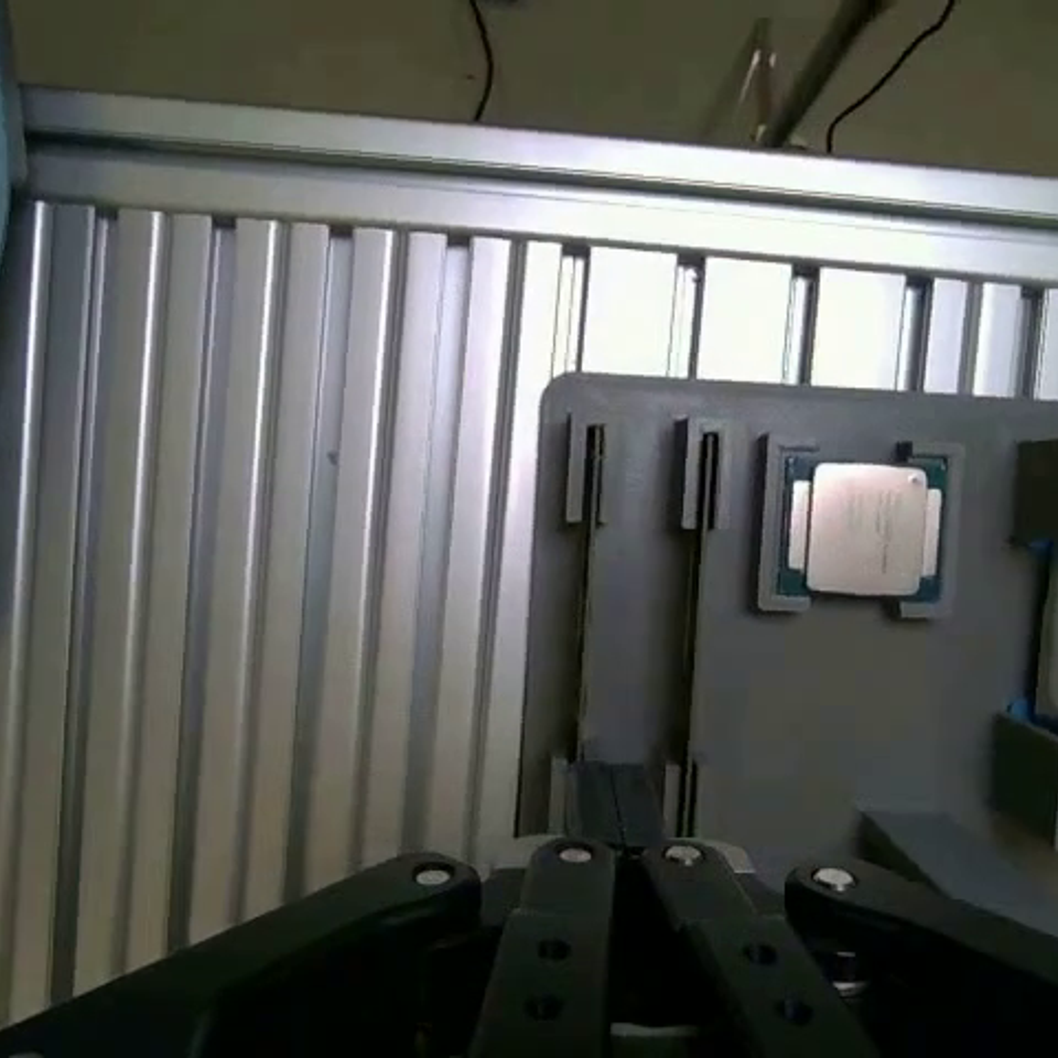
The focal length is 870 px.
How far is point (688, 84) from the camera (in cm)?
110.9
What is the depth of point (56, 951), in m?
0.301
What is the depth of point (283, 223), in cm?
29.7
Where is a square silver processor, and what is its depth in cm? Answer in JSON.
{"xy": [869, 541], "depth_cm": 27.9}
